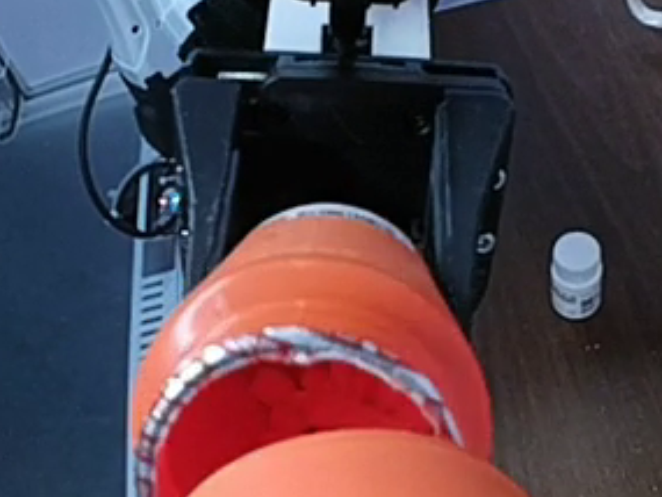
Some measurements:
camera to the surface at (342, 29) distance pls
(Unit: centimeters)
22.1 cm
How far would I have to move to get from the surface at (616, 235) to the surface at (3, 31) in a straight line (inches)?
24.4 in
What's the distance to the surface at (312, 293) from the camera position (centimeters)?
9.9 cm
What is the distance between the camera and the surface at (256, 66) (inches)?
9.0 in
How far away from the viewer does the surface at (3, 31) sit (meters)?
0.745 m
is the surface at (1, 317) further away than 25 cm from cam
Yes
